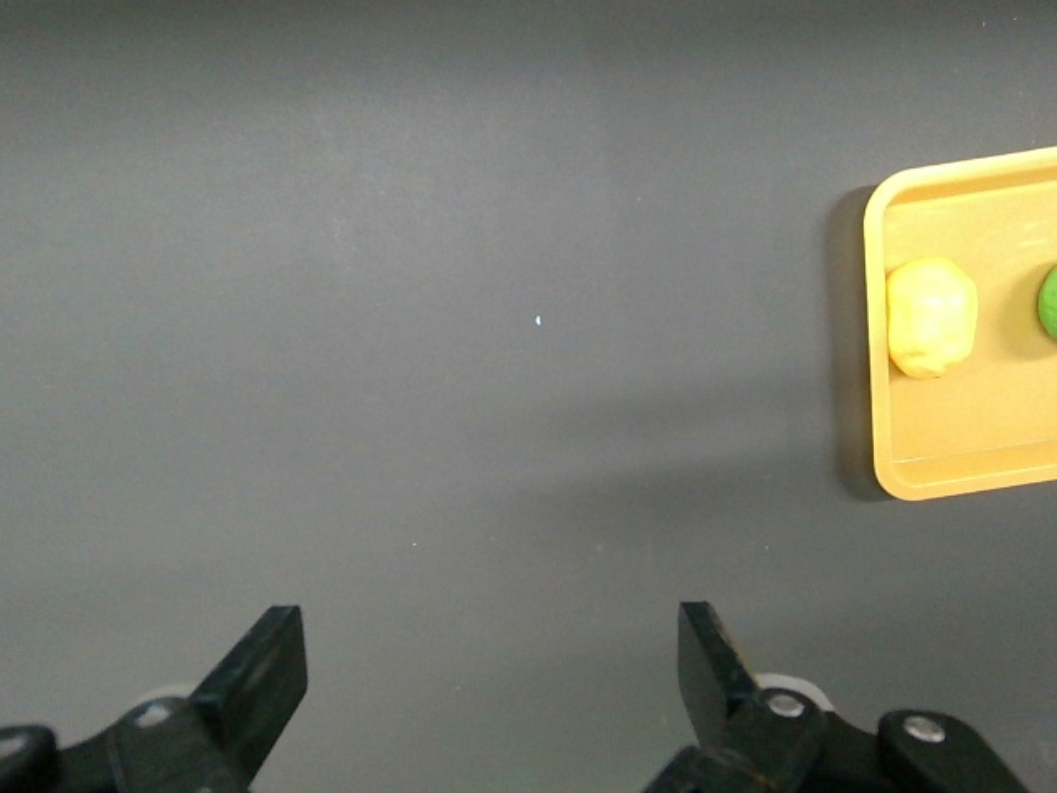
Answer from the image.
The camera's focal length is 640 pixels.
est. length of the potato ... 0.090 m
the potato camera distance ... 0.480 m
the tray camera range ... 0.536 m
